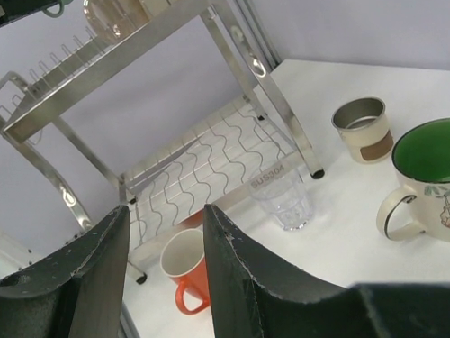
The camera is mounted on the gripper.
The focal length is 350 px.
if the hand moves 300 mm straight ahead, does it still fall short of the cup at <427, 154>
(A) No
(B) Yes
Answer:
A
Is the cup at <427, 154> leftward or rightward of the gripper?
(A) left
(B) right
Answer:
B
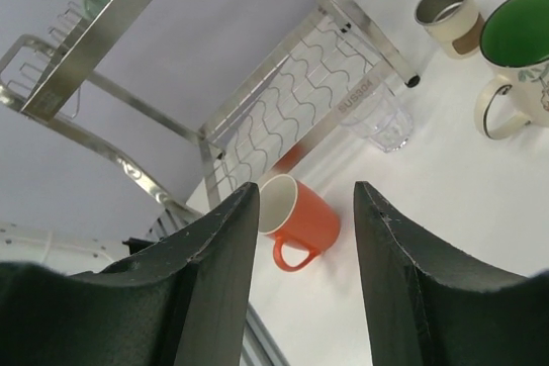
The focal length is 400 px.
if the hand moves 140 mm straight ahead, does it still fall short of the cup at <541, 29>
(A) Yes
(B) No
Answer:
A
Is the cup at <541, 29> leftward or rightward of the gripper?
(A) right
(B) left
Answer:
A
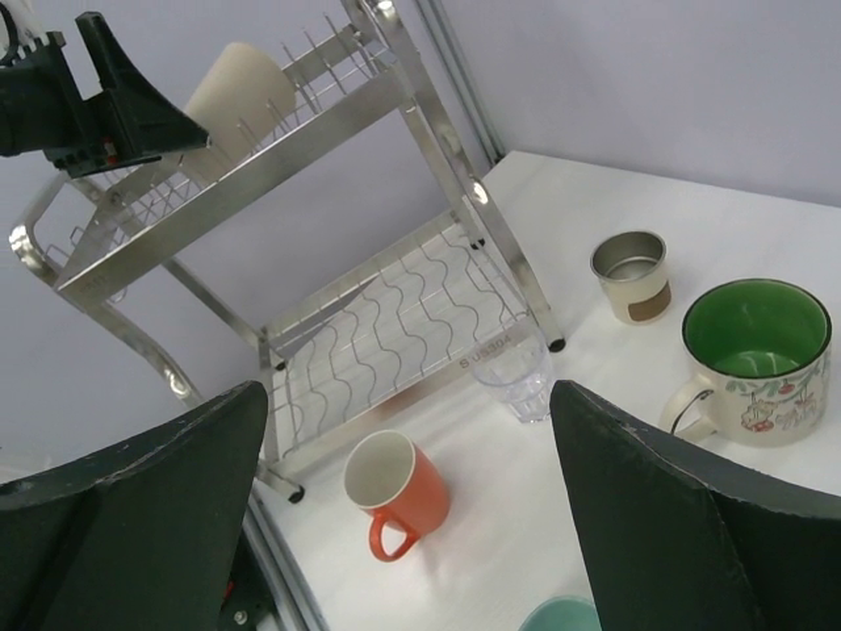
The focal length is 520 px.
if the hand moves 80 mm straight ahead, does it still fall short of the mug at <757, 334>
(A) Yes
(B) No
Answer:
A
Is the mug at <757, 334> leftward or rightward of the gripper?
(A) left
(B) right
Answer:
B
